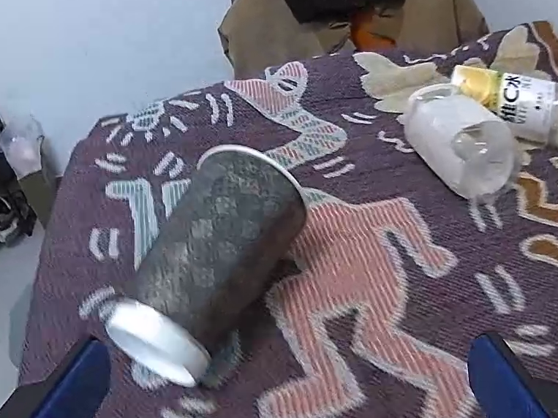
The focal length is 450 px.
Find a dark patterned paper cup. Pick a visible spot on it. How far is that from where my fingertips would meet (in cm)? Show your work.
Where the fingertips would meet: at (286, 328), depth ≈ 13.1 cm
Dark patterned paper cup: at (240, 213), depth ≈ 26.2 cm
Forward = object depth - fingertip depth = 26.2 - 13.1 = 13.1 cm
Right of the fingertips ≈ -2.7 cm
Down from the fingertips ≈ -3.4 cm
Total distance = √(forward² + right² + down²) = √(13.1² + (-2.7)² + (-3.4)²) = 13.8 cm
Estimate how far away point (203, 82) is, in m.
1.729
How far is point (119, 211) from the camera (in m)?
0.387
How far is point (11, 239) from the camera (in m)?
1.645
